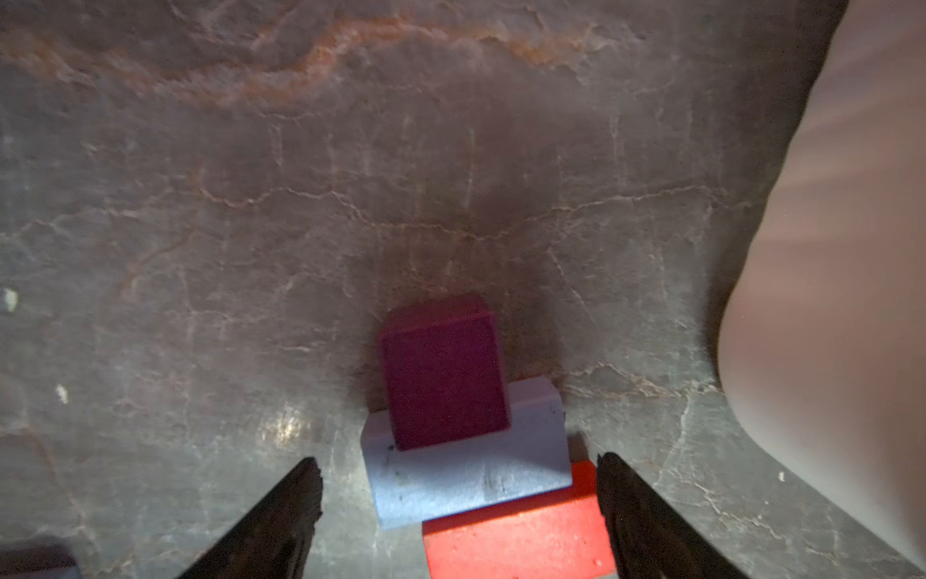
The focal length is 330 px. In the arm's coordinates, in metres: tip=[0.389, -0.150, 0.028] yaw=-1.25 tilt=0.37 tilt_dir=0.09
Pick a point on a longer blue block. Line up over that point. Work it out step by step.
Longer blue block: pixel (445, 479)
Going straight down, the gripper lands at: (459, 469)
Offset right in the picture ≈ -0.004 m
Offset up in the picture ≈ -0.003 m
Picture right, in the arm's axes = (cos(yaw), sin(yaw)) = (cos(-1.25), sin(-1.25)) = (0.315, -0.949)
Picture up, in the arm's axes = (-sin(yaw), cos(yaw)) = (0.949, 0.315)
Move = offset right · picture right + offset up · picture up = -0.004 · (0.315, -0.949) + (-0.003) · (0.949, 0.315) = (-0.004, 0.003) m
New position = tip + move = (0.389, -0.150) + (-0.004, 0.003) = (0.385, -0.147) m
Length of the move = √((-0.004)² + 0.003²) = 0.005 m
Lined up before moving (within 0.02 m)? 0.005 < 0.02, so yes
